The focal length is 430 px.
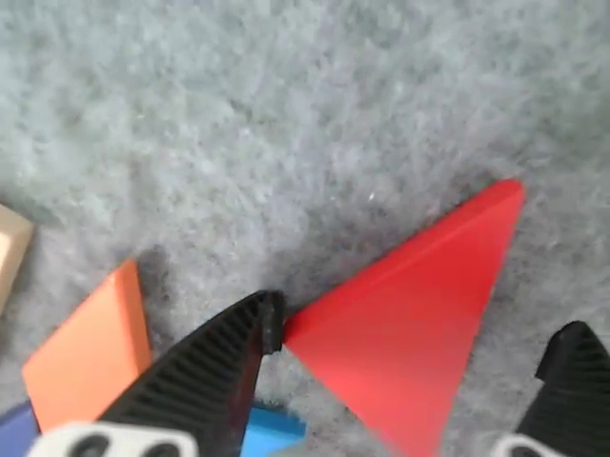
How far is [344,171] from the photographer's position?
102 mm

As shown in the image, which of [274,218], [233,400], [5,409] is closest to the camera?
[233,400]

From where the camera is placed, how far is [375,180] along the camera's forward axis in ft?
0.336

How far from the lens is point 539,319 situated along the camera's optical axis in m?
0.119

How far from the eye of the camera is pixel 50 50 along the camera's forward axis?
0.090 metres

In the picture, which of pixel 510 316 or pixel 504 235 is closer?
pixel 504 235

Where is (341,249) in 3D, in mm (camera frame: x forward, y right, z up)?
(110, 7, -5)

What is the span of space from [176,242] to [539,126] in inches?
3.57

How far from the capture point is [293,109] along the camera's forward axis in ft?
0.313

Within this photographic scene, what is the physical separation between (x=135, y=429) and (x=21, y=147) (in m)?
0.070

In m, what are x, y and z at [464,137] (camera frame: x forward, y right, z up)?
(0.098, 0.034, 0.021)

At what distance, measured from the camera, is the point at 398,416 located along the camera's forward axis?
0.125 metres

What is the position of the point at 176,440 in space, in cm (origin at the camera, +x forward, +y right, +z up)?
(7.1, -2.3, -3.5)

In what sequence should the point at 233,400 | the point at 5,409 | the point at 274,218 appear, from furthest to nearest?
1. the point at 5,409
2. the point at 274,218
3. the point at 233,400

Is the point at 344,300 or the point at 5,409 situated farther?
the point at 5,409

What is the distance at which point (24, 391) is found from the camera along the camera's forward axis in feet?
0.444

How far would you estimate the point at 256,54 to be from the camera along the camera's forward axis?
0.297 feet

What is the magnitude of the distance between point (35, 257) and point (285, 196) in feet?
0.225

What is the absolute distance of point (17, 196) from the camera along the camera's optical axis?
4.14 inches

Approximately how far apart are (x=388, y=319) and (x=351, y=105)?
0.173 feet

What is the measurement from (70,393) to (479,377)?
0.382 ft

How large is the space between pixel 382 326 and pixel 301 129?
52 mm

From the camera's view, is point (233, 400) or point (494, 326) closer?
point (233, 400)
